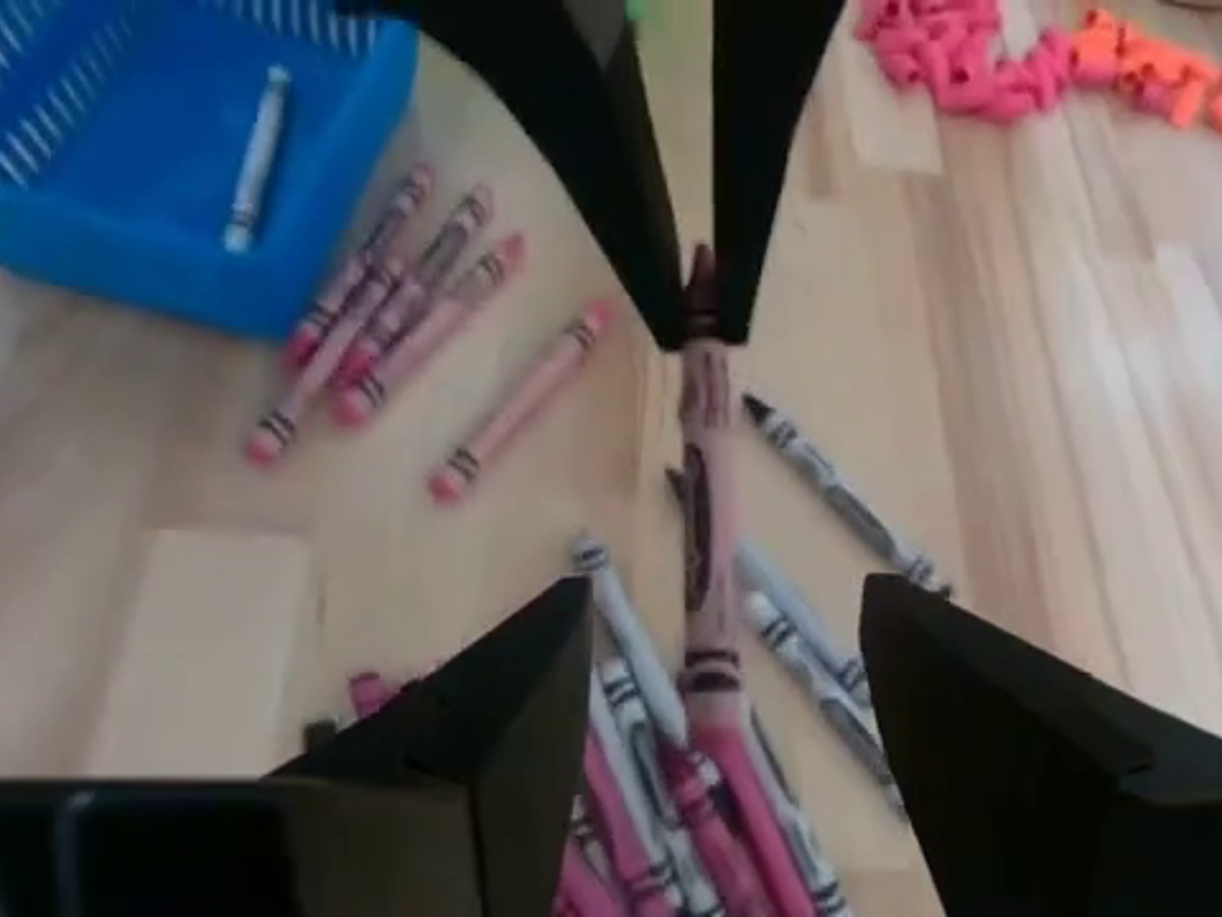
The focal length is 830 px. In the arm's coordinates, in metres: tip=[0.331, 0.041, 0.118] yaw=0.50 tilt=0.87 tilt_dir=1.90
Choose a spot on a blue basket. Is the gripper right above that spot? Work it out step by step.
Blue basket: pixel (49, 113)
Spot straight below the gripper: (705, 644)
Gap right in the image ≈ -0.186 m
Gap up in the image ≈ 0.184 m
Image right, in the arm's axes = (cos(yaw), sin(yaw)) = (cos(0.50), sin(0.50)) = (0.878, 0.479)
Image up, in the arm's axes = (-sin(yaw), cos(yaw)) = (-0.479, 0.878)
Move = gap right · image right + gap up · image up = -0.186 · (0.878, 0.479) + 0.184 · (-0.479, 0.878) = (-0.251, 0.072) m
New position = tip + move = (0.331, 0.041) + (-0.251, 0.072) = (0.080, 0.113) m
Length of the move = √((-0.251)² + 0.072²) = 0.261 m
Lined up (within 0.02 m)? 0.261 ≥ 0.02, so no
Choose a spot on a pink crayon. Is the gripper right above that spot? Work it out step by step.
Pink crayon: pixel (355, 403)
Spot straight below the gripper: (705, 644)
Gap right in the image ≈ -0.080 m
Gap up in the image ≈ 0.096 m
Image right, in the arm's axes = (cos(yaw), sin(yaw)) = (cos(0.50), sin(0.50)) = (0.878, 0.479)
Image up, in the arm's axes = (-sin(yaw), cos(yaw)) = (-0.479, 0.878)
Move = gap right · image right + gap up · image up = -0.080 · (0.878, 0.479) + 0.096 · (-0.479, 0.878) = (-0.116, 0.046) m
New position = tip + move = (0.331, 0.041) + (-0.116, 0.046) = (0.215, 0.087) m
Length of the move = √((-0.116)² + 0.046²) = 0.125 m
Lined up (within 0.02 m)? 0.125 ≥ 0.02, so no
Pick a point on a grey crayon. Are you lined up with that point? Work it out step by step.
Grey crayon: pixel (859, 520)
Spot straight below the gripper: (705, 644)
Gap right in the image ≈ 0.080 m
Gap up in the image ≈ 0.075 m
Image right, in the arm's axes = (cos(yaw), sin(yaw)) = (cos(0.50), sin(0.50)) = (0.878, 0.479)
Image up, in the arm's axes = (-sin(yaw), cos(yaw)) = (-0.479, 0.878)
Move = gap right · image right + gap up · image up = 0.080 · (0.878, 0.479) + 0.075 · (-0.479, 0.878) = (0.034, 0.104) m
New position = tip + move = (0.331, 0.041) + (0.034, 0.104) = (0.365, 0.145) m
Length of the move = √(0.034² + 0.104²) = 0.109 m
Lined up (within 0.02 m)? 0.109 ≥ 0.02, so no
